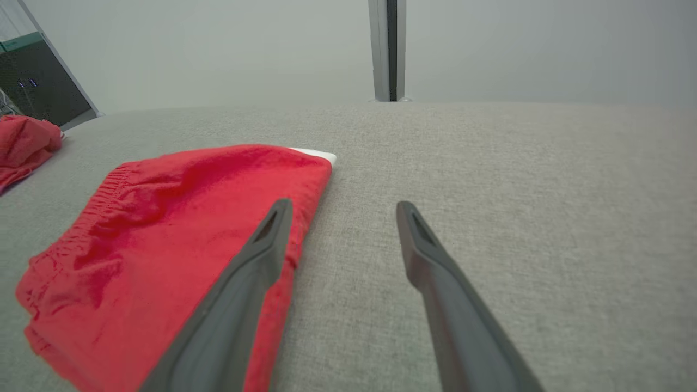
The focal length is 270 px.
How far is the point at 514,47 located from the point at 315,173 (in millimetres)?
542

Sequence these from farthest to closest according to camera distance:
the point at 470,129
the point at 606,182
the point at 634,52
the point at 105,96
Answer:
1. the point at 105,96
2. the point at 634,52
3. the point at 470,129
4. the point at 606,182

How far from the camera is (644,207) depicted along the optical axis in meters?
0.164

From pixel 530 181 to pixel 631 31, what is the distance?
0.530 meters

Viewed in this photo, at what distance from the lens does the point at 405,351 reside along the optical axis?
0.121 meters

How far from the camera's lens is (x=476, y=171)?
0.207 m

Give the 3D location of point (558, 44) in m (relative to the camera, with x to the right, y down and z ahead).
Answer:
(0.397, -0.282, 0.489)

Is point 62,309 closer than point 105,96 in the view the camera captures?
Yes

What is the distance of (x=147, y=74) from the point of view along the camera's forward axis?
2.438ft

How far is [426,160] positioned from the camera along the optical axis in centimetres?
22.4

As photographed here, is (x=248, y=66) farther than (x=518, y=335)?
Yes

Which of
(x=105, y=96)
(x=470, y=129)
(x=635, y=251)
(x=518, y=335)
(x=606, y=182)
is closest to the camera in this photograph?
(x=518, y=335)

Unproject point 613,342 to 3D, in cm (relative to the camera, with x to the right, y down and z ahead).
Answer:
(11.8, 6.6, 11.2)

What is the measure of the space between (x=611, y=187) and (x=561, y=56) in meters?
0.471

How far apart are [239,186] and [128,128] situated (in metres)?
0.341

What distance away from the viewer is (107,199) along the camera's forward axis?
0.163m

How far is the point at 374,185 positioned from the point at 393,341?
112 mm

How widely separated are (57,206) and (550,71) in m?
0.781

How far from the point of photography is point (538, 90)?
0.547m

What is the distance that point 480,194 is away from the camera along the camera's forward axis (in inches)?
7.37

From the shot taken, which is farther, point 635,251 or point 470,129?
point 470,129

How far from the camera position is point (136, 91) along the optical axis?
0.792m

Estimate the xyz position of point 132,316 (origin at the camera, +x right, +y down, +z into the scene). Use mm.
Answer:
(-109, 62, 132)
